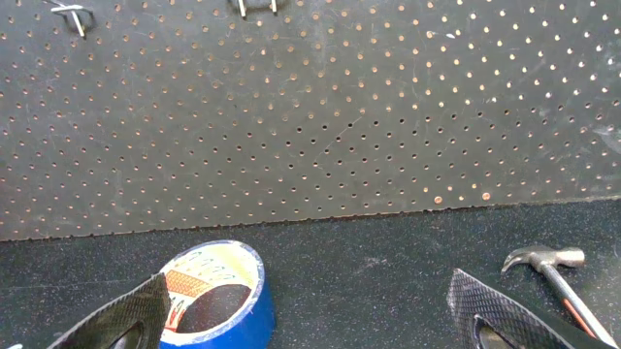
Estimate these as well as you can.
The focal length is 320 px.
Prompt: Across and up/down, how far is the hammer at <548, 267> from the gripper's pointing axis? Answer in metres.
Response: right 0.191 metres, then down 0.110 metres

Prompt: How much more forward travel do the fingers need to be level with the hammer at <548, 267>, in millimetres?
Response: 120 millimetres

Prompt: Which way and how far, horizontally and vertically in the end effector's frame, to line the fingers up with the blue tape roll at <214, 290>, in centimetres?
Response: left 8.7 centimetres, then down 15.0 centimetres

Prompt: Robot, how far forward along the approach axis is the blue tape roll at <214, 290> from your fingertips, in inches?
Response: 5.0 inches

